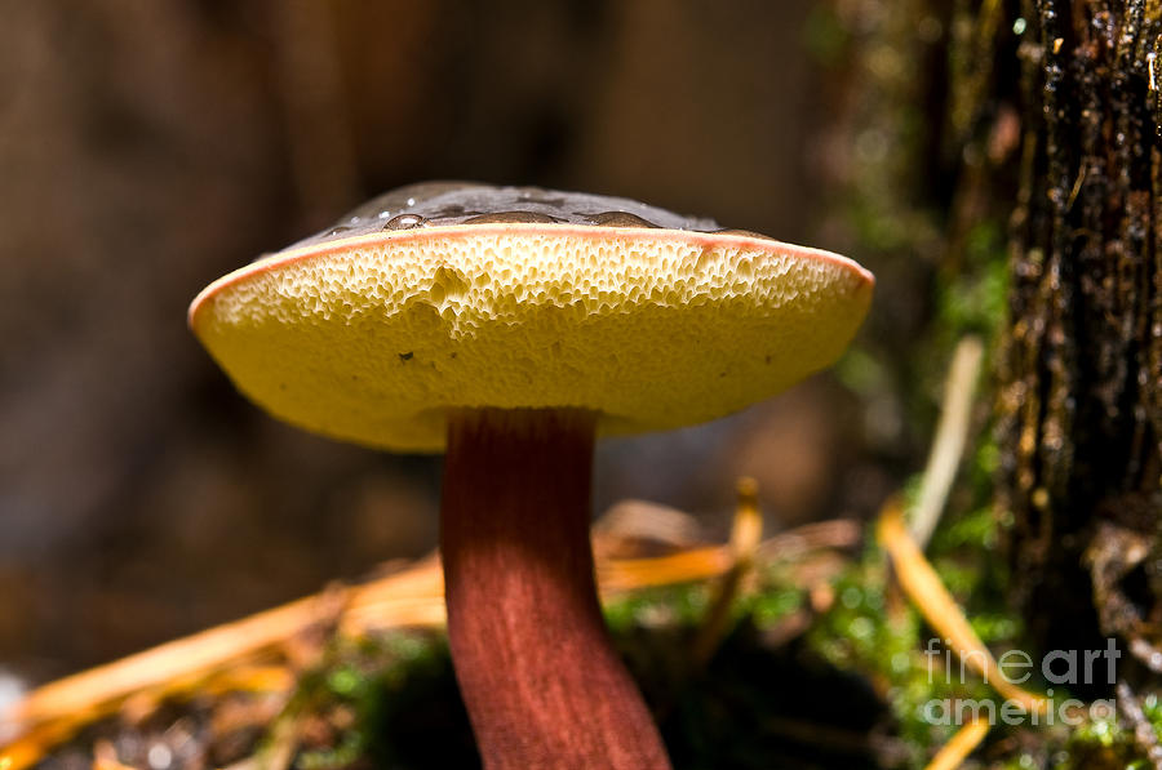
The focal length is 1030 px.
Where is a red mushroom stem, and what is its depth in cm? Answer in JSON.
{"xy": [533, 597], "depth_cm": 8.8}
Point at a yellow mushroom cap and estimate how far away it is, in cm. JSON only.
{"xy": [526, 317], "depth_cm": 7.2}
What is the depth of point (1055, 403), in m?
0.095
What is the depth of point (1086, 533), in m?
0.095
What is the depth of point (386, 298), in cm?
7.1
